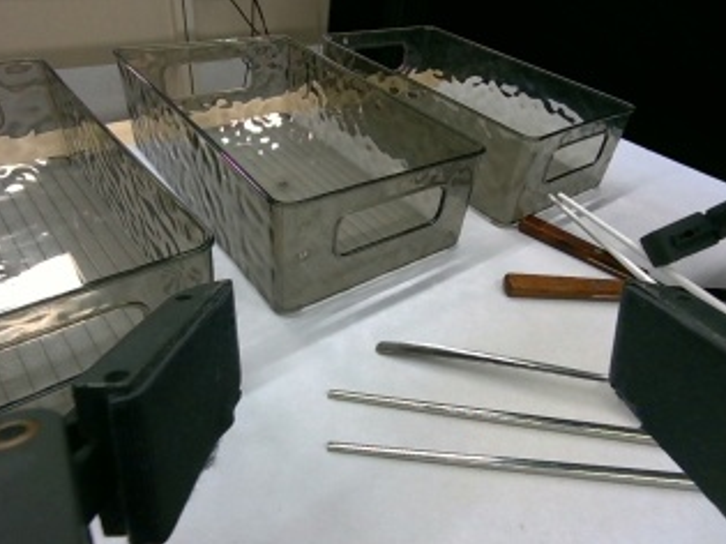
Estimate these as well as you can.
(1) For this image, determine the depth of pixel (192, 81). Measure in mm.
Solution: 444 millimeters
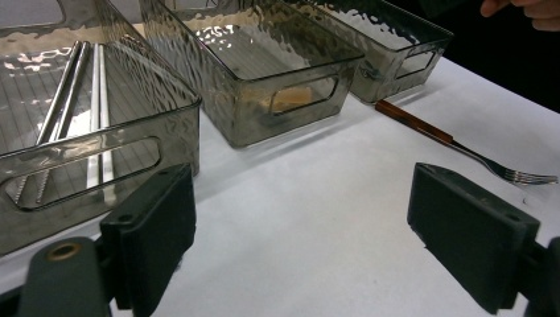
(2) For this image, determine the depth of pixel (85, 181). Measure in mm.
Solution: 220 millimeters
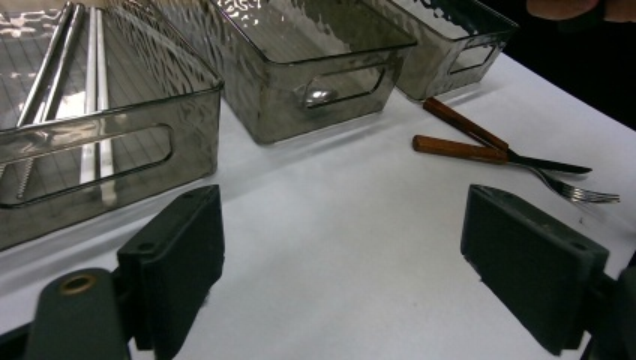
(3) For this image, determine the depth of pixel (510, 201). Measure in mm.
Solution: 83 millimeters
